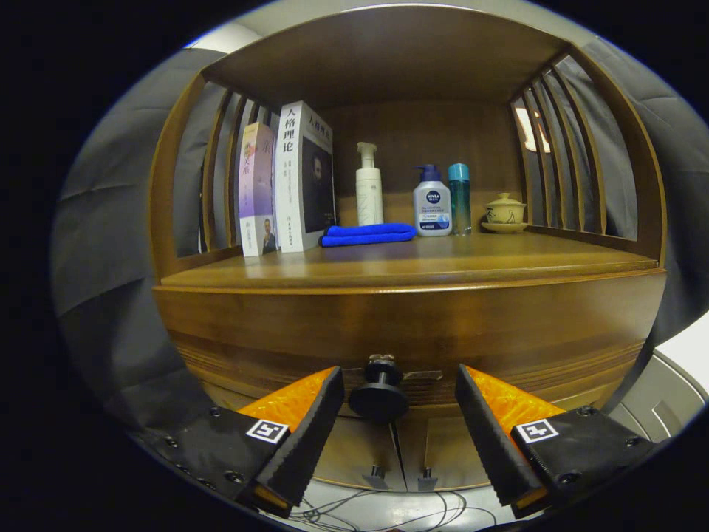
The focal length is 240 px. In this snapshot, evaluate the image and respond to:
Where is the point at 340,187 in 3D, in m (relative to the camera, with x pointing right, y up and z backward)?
(-0.034, 0.187, -0.483)

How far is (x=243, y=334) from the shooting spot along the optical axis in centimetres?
18.4

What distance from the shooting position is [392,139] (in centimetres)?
43.8

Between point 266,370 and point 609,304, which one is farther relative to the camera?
point 266,370

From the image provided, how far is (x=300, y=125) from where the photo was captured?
0.29 meters

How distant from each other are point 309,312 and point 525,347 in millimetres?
153

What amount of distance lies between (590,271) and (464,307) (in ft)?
0.33

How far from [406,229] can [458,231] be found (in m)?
0.10

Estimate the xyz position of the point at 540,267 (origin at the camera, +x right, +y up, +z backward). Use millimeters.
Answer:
(119, 0, -122)

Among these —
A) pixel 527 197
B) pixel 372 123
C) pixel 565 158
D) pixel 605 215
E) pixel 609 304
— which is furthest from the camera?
pixel 372 123

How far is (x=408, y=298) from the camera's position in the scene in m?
0.14

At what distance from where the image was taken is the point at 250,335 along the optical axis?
182 millimetres

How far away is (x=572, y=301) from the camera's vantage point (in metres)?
0.11

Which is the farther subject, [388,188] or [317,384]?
[388,188]

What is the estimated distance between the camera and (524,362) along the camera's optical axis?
0.423ft

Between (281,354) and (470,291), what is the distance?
151mm

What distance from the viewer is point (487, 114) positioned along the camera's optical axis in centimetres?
37.0
